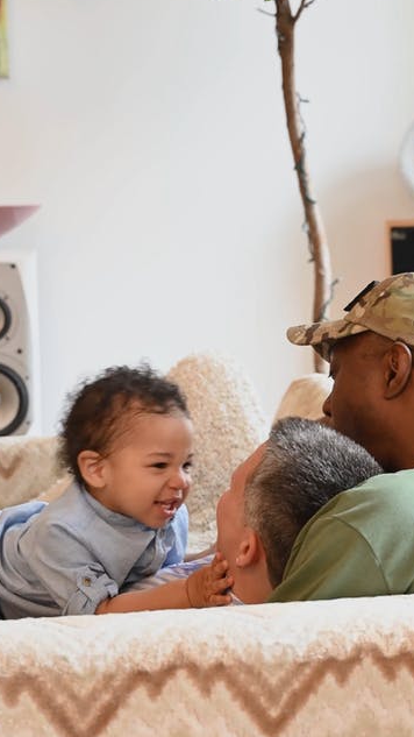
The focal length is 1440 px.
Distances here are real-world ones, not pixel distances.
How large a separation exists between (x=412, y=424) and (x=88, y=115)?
3.37 metres

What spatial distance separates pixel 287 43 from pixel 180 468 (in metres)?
2.22

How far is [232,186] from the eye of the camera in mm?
4873

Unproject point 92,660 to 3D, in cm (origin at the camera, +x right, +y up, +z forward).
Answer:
(-9, -22, 111)

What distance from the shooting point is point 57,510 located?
199 cm

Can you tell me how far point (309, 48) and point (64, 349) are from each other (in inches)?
51.1

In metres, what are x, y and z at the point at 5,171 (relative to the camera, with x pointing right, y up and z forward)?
(-0.67, 0.65, 4.80)

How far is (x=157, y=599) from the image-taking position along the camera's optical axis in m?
1.77

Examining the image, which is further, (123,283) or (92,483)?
(123,283)

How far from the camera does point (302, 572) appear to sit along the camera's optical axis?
4.26 feet

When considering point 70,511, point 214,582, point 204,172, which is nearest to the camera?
point 214,582

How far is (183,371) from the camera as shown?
274 centimetres

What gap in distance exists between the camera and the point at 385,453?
5.35 ft

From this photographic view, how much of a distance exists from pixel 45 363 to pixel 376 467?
344 centimetres

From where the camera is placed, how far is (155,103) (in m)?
4.81

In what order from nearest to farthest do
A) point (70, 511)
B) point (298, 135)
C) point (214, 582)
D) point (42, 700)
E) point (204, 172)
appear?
point (42, 700) → point (214, 582) → point (70, 511) → point (298, 135) → point (204, 172)

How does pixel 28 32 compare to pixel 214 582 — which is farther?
pixel 28 32

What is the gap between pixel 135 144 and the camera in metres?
4.82

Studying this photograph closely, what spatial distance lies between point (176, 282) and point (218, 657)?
3797 millimetres

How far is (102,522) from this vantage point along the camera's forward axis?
2.00 m

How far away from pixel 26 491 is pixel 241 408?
448 mm

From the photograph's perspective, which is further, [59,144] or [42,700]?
[59,144]

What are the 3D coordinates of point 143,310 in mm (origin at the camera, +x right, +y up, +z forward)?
(-213, 196, 4872)
